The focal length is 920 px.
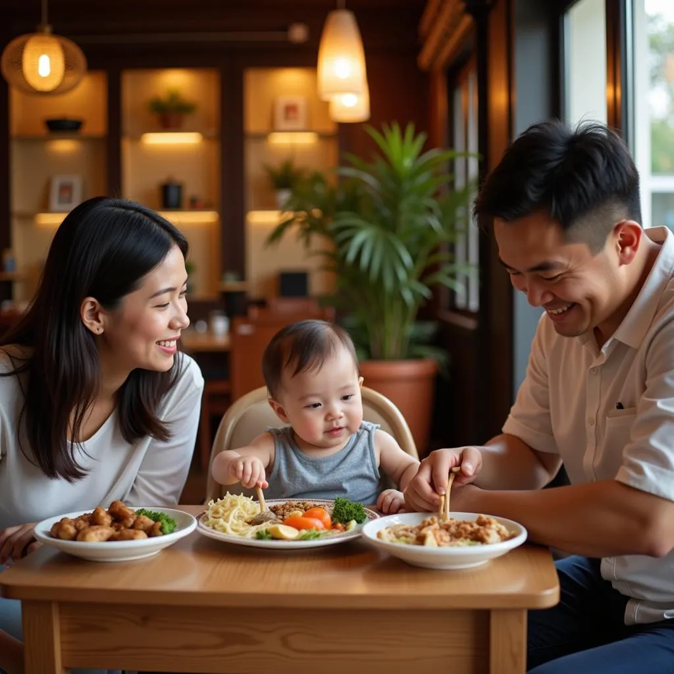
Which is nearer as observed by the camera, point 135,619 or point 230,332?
point 135,619

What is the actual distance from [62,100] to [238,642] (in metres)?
6.97

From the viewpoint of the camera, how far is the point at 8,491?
74.2 inches

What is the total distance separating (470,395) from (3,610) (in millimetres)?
4000

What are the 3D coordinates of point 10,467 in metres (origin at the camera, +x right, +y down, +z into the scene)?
(-0.66, 0.27, 1.87)

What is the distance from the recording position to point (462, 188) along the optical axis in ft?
18.8

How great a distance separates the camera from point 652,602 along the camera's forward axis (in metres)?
1.59

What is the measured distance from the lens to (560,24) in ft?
12.1

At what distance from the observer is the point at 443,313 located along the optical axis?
21.8 ft

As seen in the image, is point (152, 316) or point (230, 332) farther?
point (230, 332)

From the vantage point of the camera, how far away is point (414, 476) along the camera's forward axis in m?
1.59

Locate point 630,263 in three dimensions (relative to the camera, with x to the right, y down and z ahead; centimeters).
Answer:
(51, -13, 159)

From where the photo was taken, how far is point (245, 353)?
523 cm

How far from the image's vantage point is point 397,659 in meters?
1.29

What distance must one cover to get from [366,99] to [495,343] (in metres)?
1.79

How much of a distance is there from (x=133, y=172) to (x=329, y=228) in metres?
3.03

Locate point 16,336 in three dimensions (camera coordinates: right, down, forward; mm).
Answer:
(-685, -2, 1960)

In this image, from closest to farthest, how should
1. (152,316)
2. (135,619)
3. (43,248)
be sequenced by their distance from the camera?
(135,619) → (152,316) → (43,248)

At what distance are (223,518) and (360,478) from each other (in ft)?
1.47

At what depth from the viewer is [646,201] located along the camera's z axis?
3.10 meters

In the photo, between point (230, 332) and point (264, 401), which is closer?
point (264, 401)

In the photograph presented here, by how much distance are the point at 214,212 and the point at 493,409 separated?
370 centimetres

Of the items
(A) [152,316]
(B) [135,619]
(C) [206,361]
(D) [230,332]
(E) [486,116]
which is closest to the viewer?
(B) [135,619]
